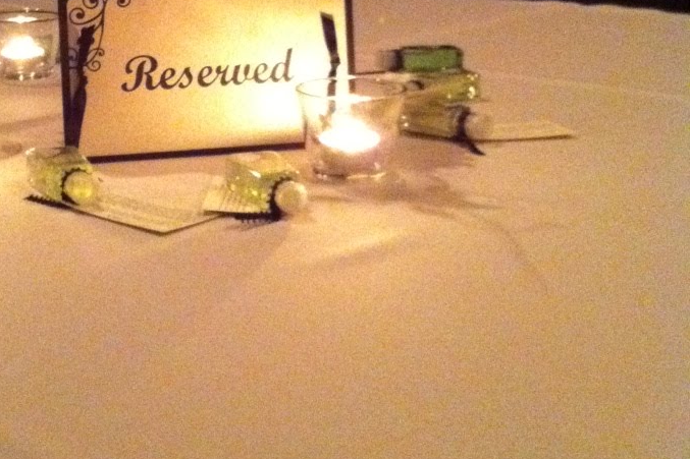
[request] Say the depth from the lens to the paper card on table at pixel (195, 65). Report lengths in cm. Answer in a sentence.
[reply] The camera sees the paper card on table at pixel (195, 65) at a depth of 113 centimetres.
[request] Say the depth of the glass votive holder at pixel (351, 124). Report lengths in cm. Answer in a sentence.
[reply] The camera sees the glass votive holder at pixel (351, 124) at a depth of 107 centimetres.
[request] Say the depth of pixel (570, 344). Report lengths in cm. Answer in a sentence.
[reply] The camera sees pixel (570, 344) at a depth of 84 centimetres.
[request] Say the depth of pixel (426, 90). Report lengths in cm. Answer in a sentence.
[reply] The camera sees pixel (426, 90) at a depth of 119 centimetres.
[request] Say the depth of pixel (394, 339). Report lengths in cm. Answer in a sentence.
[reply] The camera sees pixel (394, 339) at a depth of 85 centimetres.
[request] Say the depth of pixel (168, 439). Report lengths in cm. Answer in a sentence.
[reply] The camera sees pixel (168, 439) at a depth of 78 centimetres.
